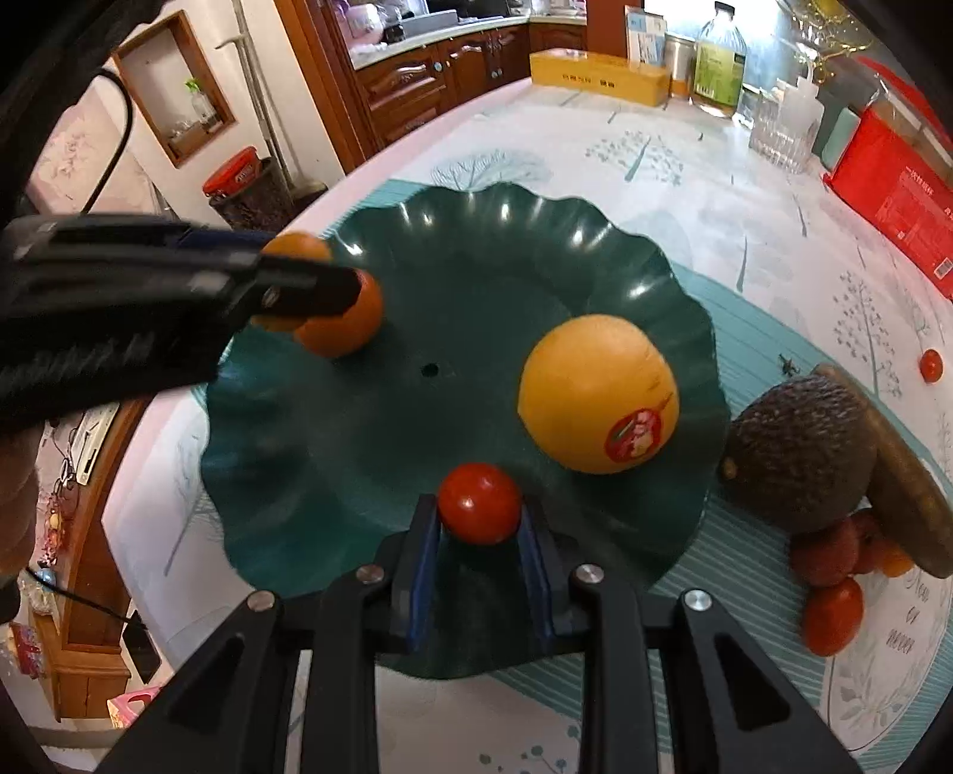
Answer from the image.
Would placing the tomato at pixel (480, 503) require less free space than placing the larger orange at pixel (597, 393)?
Answer: yes
Which item needs only a narrow doorway for the arm to carry it through, the tomato at pixel (480, 503) or the larger orange at pixel (597, 393)?
Answer: the tomato
